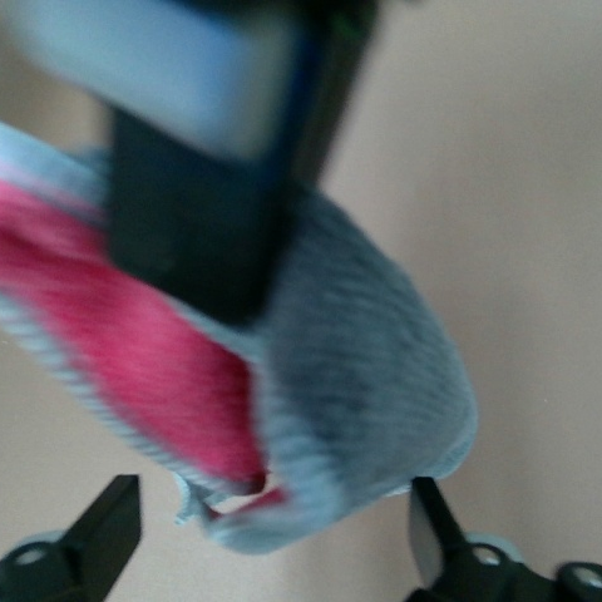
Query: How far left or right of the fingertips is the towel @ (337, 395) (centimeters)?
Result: right: 1.8
